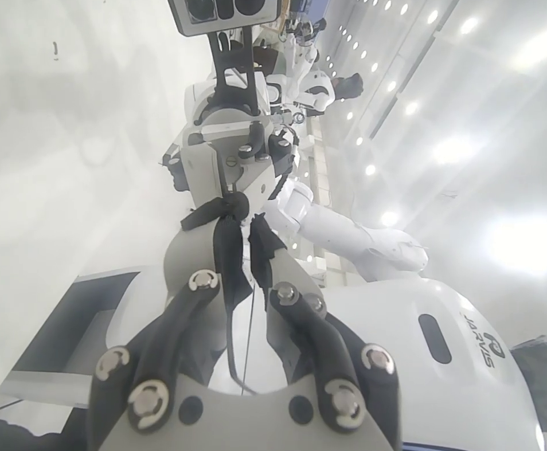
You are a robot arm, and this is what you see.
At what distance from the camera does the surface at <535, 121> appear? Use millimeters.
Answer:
Its depth is about 3369 mm.
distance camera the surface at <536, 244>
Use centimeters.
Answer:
About 321.3 cm.
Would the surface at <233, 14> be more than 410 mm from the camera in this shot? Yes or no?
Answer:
No
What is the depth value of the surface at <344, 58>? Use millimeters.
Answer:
Looks like 6032 mm.
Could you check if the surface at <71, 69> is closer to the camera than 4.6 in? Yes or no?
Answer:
No
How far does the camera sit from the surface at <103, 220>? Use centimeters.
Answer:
29.9 cm from the camera.
